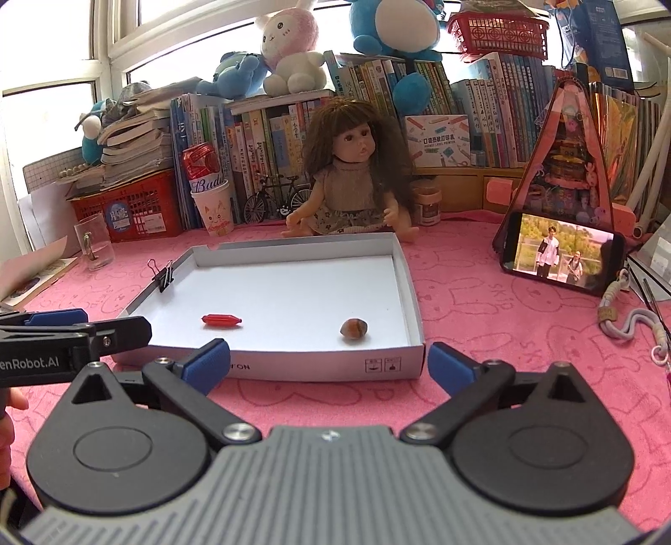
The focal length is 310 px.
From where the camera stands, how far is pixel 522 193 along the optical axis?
0.34m

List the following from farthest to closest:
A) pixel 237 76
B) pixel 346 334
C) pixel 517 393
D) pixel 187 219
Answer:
pixel 187 219, pixel 237 76, pixel 346 334, pixel 517 393

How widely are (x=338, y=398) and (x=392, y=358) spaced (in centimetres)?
5.1

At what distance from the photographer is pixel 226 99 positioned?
58.9 cm

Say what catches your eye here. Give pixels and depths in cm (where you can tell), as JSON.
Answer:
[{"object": "brown nut", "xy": [355, 327], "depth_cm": 27.1}, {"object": "lanyard", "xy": [629, 319]}, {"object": "phone", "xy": [560, 256], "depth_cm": 30.4}, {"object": "shallow white box lid", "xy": [409, 294]}, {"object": "black binder clip", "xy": [162, 276], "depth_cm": 36.1}]

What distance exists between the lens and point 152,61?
0.70 meters

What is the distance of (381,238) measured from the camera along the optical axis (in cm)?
41.7

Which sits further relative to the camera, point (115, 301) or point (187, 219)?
point (187, 219)

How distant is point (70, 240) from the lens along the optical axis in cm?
64.6

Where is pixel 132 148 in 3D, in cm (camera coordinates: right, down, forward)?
(-44.1, -26.4, 55.5)

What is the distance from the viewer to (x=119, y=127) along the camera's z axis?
53.4 centimetres

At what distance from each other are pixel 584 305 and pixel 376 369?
256 millimetres

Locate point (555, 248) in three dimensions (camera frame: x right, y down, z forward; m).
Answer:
(0.272, -0.022, 0.308)

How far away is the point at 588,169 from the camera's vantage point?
0.899ft

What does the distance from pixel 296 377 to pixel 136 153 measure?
0.61 metres

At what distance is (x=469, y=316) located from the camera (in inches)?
11.29

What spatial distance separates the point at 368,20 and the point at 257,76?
0.27 metres

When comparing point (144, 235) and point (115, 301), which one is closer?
point (115, 301)
